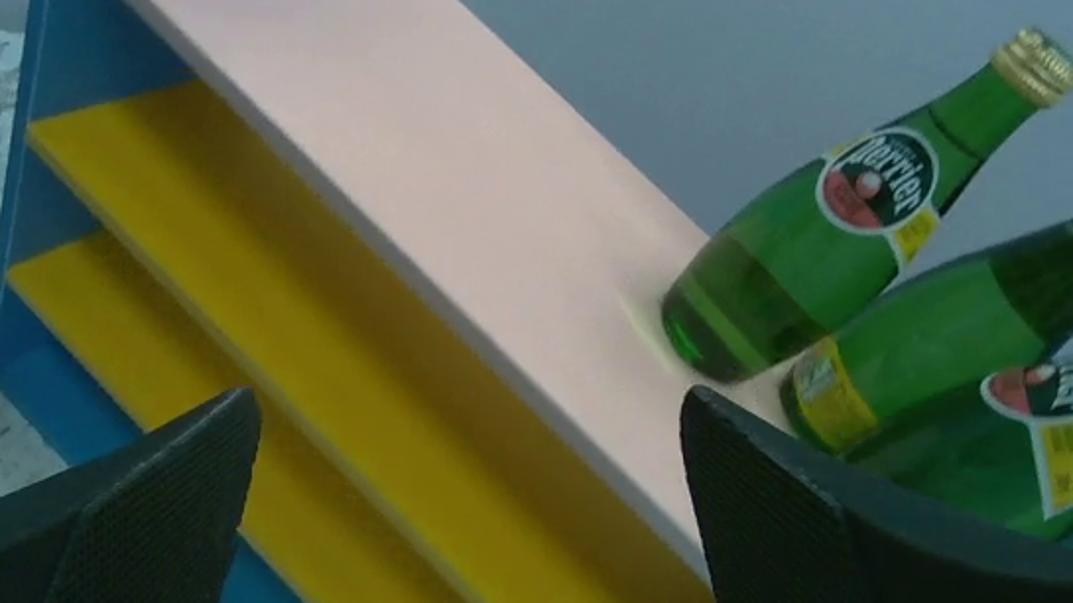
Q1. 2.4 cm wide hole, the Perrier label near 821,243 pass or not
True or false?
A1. False.

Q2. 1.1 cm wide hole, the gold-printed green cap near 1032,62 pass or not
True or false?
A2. False.

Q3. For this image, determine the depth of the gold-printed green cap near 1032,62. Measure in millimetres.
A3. Around 266 mm.

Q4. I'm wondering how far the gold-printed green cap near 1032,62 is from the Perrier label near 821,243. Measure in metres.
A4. Around 0.092 m.

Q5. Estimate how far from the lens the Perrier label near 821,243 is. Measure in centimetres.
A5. Around 30.8 cm.

